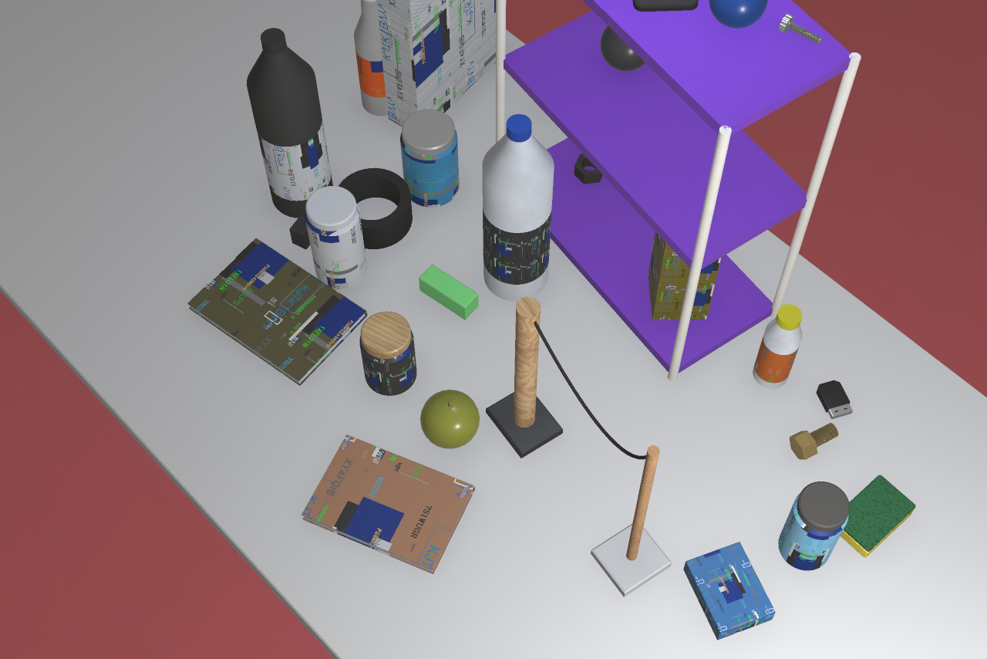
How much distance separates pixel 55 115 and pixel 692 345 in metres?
0.99

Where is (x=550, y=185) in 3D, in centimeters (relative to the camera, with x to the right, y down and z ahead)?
(7.0, -17.6, 168.2)

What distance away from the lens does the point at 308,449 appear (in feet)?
5.68

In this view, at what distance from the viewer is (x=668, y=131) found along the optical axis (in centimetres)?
168.2

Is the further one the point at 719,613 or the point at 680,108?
the point at 680,108

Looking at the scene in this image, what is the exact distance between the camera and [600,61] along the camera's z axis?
1745mm

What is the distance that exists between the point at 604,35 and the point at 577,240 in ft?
1.00

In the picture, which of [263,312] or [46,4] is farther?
[46,4]

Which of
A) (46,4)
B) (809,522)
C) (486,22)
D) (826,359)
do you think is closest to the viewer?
(809,522)

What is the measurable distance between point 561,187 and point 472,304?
9.27 inches

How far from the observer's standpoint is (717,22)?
145.4 centimetres

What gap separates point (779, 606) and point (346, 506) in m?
0.53

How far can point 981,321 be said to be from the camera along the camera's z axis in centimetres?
271.5

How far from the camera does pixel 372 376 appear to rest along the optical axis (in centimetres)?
173.7

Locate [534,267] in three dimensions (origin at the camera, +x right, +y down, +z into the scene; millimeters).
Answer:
(54, -81, 1796)

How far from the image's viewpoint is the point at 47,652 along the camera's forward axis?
235.9cm

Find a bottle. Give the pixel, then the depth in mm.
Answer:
(517, 212), 1685 mm

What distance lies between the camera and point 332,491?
5.534 ft
